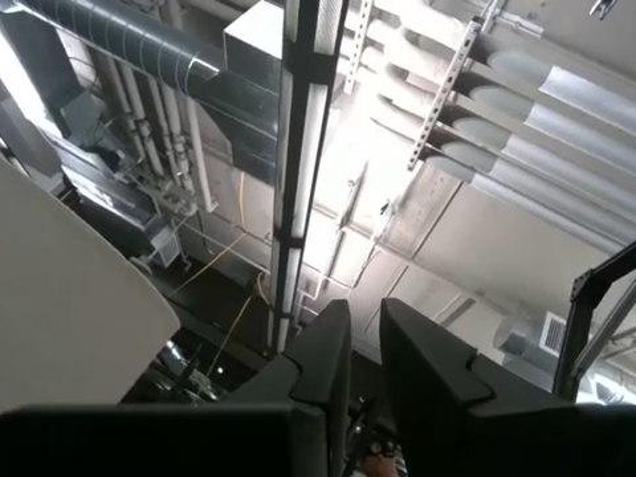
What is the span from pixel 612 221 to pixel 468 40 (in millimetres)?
878

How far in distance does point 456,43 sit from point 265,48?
0.777m

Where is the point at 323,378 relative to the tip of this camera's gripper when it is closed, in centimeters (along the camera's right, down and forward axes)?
(-1.2, 0.1, -4.4)

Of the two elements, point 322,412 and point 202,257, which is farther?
point 202,257

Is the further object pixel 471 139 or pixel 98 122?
pixel 98 122

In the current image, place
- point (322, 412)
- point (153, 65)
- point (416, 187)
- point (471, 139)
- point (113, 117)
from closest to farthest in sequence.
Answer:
point (322, 412) → point (471, 139) → point (153, 65) → point (416, 187) → point (113, 117)

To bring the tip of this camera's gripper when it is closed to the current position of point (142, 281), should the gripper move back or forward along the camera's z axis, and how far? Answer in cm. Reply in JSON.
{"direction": "forward", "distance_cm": 7.9}

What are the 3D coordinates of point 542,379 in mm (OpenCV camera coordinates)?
(1443, 907, 2696)

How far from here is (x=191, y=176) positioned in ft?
12.807

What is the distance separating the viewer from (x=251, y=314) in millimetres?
5040

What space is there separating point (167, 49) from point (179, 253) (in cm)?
348.9

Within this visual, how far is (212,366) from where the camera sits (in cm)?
475.6

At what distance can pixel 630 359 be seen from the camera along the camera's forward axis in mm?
2604

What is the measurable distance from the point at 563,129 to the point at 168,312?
1.537 meters

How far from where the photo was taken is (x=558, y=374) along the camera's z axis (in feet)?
2.630

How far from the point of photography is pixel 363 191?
2890mm

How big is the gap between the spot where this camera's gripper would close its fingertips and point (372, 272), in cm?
344.0

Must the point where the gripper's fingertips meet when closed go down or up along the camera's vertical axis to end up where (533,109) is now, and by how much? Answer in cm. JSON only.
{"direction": "up", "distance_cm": 45.4}

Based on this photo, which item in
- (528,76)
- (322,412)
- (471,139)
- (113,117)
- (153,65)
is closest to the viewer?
(322,412)

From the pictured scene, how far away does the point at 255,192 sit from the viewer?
11.662 ft

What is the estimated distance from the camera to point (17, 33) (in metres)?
3.097

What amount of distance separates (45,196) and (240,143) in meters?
2.327

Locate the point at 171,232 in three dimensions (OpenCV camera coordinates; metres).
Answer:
(-1.668, -0.067, 4.949)

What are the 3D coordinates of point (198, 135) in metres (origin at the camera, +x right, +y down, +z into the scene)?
(-0.926, -0.794, 3.353)

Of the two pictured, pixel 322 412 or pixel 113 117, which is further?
pixel 113 117

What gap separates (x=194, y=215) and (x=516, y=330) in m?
3.133

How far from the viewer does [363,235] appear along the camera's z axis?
127.09 inches
